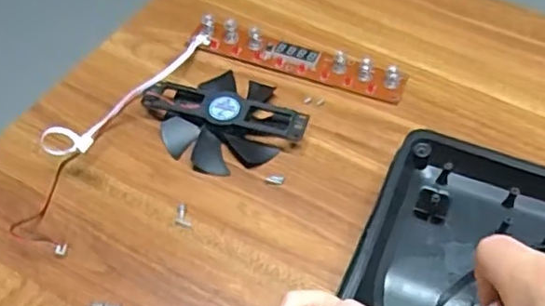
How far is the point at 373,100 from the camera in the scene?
0.56 m

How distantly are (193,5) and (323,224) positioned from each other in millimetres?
292

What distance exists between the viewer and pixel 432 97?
56.1cm

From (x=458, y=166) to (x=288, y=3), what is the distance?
28.4 centimetres

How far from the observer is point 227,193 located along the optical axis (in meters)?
0.50

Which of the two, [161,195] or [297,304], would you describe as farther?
[161,195]

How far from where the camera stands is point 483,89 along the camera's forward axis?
56.9 centimetres

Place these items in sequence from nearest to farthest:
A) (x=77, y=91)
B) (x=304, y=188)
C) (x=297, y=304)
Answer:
1. (x=297, y=304)
2. (x=304, y=188)
3. (x=77, y=91)

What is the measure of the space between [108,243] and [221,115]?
137 millimetres

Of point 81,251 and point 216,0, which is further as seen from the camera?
point 216,0

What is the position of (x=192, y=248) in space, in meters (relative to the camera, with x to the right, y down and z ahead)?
(-0.060, 0.072, 0.472)

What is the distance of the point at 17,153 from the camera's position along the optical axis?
53.1cm

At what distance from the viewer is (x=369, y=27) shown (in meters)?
0.62

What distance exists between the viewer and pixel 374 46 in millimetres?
604

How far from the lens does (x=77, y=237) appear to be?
479 millimetres

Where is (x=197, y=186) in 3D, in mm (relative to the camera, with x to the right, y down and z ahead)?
(-59, 27, 506)

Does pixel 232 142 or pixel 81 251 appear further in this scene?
pixel 232 142

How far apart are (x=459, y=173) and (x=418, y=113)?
0.332 ft

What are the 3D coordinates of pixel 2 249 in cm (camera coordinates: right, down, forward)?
(-20.0, 7.3, 47.6)

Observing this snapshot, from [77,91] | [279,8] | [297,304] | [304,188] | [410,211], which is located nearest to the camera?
[297,304]

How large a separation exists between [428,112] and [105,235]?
291 millimetres

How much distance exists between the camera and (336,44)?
60.2 centimetres

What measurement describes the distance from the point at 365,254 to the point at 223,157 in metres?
0.16
